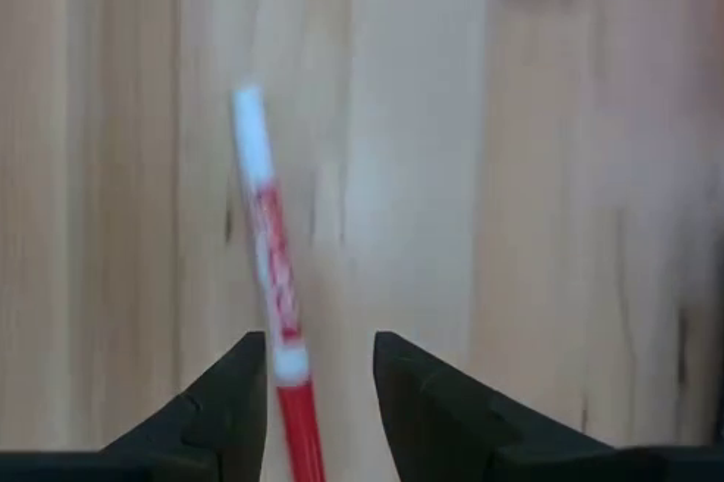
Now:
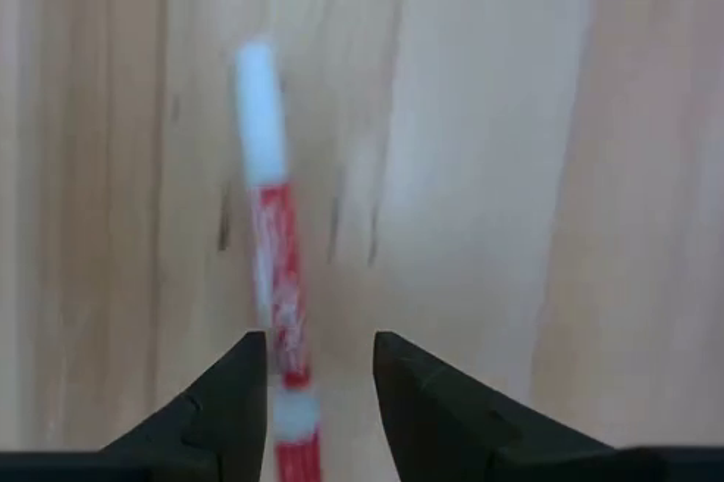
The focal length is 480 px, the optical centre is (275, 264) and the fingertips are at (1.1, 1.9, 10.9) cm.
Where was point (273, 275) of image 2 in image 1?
[269, 258]
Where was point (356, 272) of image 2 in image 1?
[332, 257]
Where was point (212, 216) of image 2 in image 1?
[220, 216]
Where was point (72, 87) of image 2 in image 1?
[107, 118]
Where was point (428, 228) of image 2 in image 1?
[382, 226]
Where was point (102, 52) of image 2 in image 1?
[129, 96]
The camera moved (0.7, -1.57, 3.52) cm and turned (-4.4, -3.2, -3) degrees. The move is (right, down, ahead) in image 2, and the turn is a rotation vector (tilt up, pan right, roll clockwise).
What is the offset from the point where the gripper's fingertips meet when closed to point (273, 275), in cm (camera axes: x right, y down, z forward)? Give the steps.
Same point in image 1: (269, 258)
Lens distortion: small
Corrected for the turn = (269, 258) rotated by (4.4, 3.2, 3) degrees = (297, 221)
Disparity in y = 221 - 275 = -54 px
Pixels from centre = 221 - 264 = -43 px
Depth = (focal length × move down - pixels from centre × move ahead) / disparity = (480 × (-1.57) - (-43) × 3.52) / (-54) = (-753.6 - (-151.36)) / (-54) = -602.24 / (-54) = 11.2 cm
Right of the camera = (x - centre x) × depth / focal length = (273 - 275) × 11.2 / 480 = 0.0 cm
Down from the camera = (y - centre y) × depth / focal length = (275 - 264) × 11.2 / 480 = 0.3 cm
Offset = (right, down, depth) - fingertips = (0.0, 0.3, 11.2) - (1.1, 1.9, 10.9) = (-1.1, -1.6, 0.3) cm
Would the fingertips close on that exact spot? maybe
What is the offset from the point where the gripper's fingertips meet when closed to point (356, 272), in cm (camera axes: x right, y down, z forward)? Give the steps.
Same point in image 1: (332, 257)
Lens distortion: small
Corrected for the turn = (332, 257) rotated by (4.4, 3.2, 3) degrees = (361, 224)
Disparity in y = 224 - 272 = -48 px
Pixels from centre = 224 - 264 = -40 px
Depth = (focal length × move down - pixels from centre × move ahead) / disparity = (480 × (-1.57) - (-40) × 3.52) / (-48) = (-753.6 - (-140.8)) / (-48) = -612.8 / (-48) = 12.8 cm
Right of the camera = (x - centre x) × depth / focal length = (356 - 275) × 12.8 / 480 = 2.2 cm
Down from the camera = (y - centre y) × depth / focal length = (272 - 264) × 12.8 / 480 = 0.2 cm
Offset = (right, down, depth) - fingertips = (2.2, 0.2, 12.8) - (1.1, 1.9, 10.9) = (1.1, -1.7, 1.9) cm
Would the fingertips close on that exact spot? no
